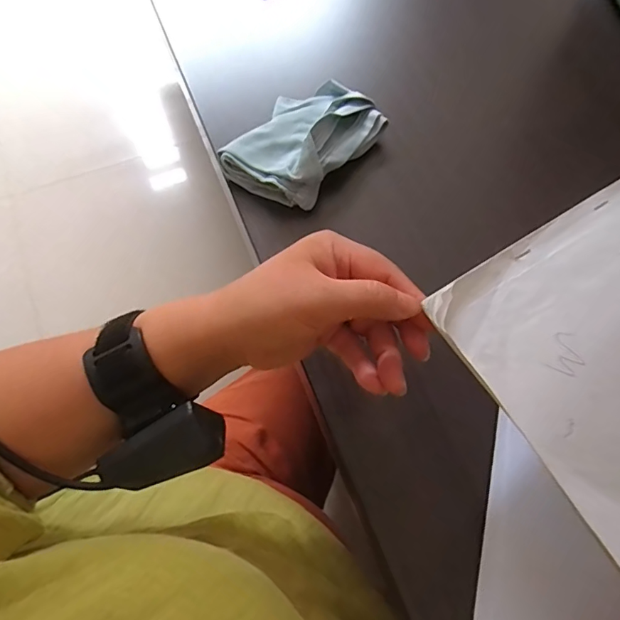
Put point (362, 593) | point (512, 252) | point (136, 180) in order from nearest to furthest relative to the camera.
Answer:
point (512, 252), point (362, 593), point (136, 180)

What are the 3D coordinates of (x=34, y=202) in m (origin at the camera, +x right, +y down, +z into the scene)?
(-0.752, -0.294, 1.238)

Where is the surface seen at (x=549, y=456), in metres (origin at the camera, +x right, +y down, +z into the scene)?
(0.119, 0.073, 0.234)

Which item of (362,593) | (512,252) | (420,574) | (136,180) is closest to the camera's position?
(512,252)

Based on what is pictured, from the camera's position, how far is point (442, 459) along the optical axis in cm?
32.9

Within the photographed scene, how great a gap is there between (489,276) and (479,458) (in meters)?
0.135

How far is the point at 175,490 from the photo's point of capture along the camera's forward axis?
1.307ft

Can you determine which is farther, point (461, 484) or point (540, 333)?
point (461, 484)

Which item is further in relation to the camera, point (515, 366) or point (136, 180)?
point (136, 180)

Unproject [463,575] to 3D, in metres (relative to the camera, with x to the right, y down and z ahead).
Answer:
(0.099, 0.171, 0.304)

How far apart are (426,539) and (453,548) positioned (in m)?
0.018

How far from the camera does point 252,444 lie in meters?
0.510

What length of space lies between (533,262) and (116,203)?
4.142ft

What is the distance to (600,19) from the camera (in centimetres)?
49.7

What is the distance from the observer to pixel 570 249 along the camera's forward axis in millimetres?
283

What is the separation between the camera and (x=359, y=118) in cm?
39.6

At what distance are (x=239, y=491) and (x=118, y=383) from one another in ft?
0.632

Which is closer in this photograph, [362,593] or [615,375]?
[615,375]

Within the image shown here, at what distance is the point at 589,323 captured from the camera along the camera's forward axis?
263mm

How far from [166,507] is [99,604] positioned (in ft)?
0.677

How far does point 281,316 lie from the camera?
0.779 ft

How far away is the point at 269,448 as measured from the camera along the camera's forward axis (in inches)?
20.51

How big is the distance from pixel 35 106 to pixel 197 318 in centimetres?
157.6
